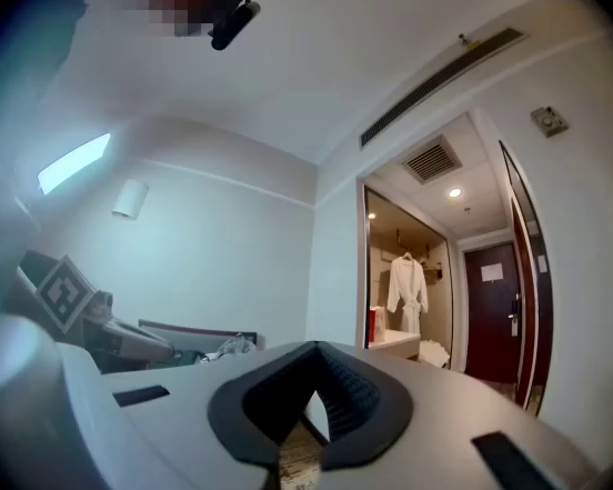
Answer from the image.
Which of these two is further from the camera: point [393, 250], point [367, 202]? Answer in JSON.

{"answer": "point [393, 250]"}

For point [317, 188] and point [172, 228], whose distance to the camera is larger? Answer in JSON.

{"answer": "point [317, 188]"}

Need depth of point [442, 256] from the camera. [m] Round it. Answer in JSON.

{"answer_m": 1.9}

How far away does point [415, 203] sit from the point where this was shot (m)? Round it. Answer in JSON.

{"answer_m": 1.6}

Find the depth of point [307, 147]. [m] Round it. Answer in JSON.

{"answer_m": 1.7}

